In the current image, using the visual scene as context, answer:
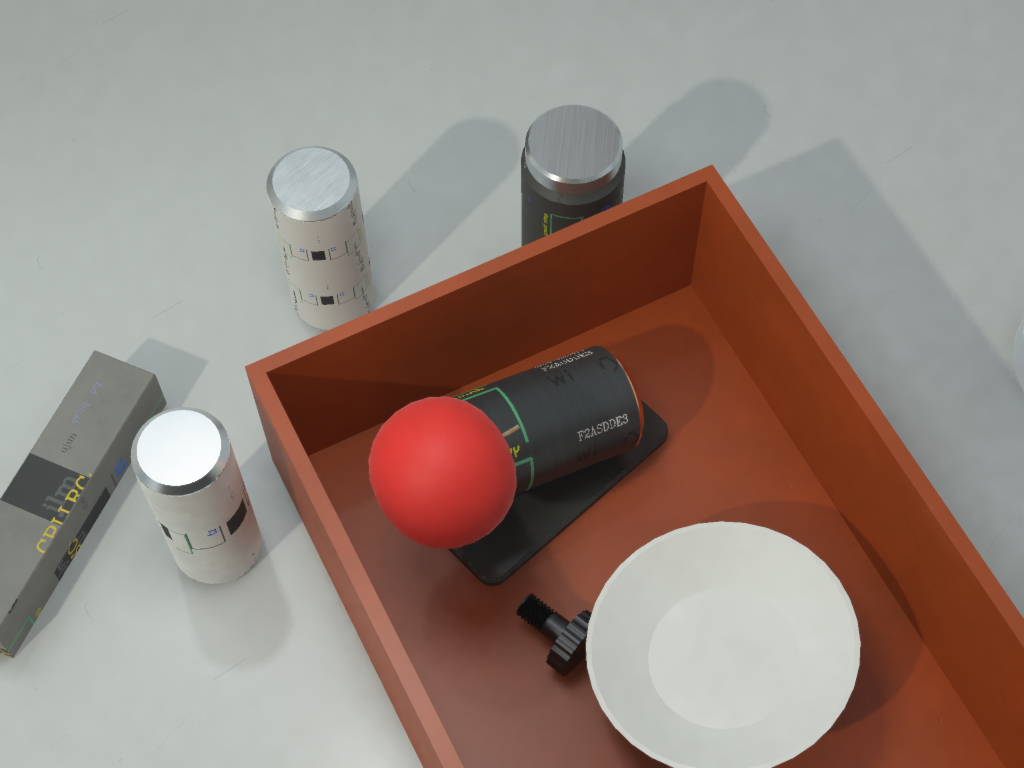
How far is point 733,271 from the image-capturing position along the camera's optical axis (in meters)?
1.05

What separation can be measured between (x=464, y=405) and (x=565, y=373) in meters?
0.11

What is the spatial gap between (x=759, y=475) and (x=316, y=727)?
12.05 inches

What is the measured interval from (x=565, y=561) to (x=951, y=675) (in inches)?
9.12

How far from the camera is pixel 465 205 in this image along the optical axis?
1169 millimetres

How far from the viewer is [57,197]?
3.855 feet

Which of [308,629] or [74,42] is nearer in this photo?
[308,629]

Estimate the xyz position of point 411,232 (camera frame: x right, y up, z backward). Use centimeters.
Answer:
(-6.7, 10.0, -115.9)

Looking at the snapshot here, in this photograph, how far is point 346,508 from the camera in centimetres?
106.2

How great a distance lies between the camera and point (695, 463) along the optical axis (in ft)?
3.52

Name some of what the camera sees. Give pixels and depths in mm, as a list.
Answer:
- plate (723,647): 986 mm

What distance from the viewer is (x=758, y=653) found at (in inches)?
38.60

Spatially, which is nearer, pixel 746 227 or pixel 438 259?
pixel 746 227

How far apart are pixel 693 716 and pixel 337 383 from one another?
0.28 metres

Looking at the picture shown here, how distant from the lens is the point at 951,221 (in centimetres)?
116.0

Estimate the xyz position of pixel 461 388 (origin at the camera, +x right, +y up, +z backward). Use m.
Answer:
(-0.032, -0.003, -1.100)

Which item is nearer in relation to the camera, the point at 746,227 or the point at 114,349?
the point at 746,227

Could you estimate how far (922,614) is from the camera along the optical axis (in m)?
1.00
